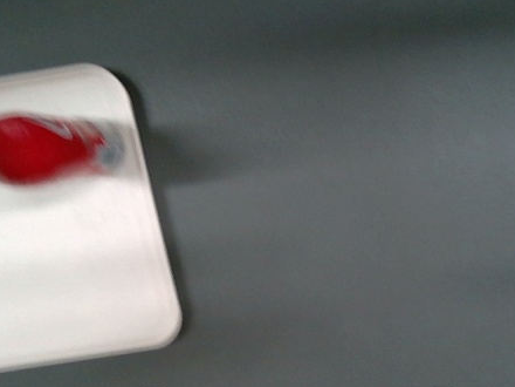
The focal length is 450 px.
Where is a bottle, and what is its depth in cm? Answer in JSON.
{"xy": [19, 148], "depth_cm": 28.7}
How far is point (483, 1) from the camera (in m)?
0.391
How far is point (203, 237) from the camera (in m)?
0.431
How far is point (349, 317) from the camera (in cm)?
45.2
